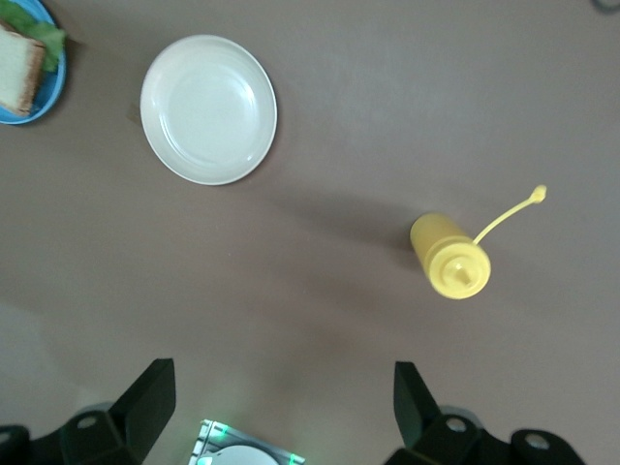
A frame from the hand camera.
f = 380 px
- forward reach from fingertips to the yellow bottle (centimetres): 22
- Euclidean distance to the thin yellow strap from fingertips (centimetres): 30
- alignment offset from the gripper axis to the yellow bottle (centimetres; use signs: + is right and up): [16, 0]
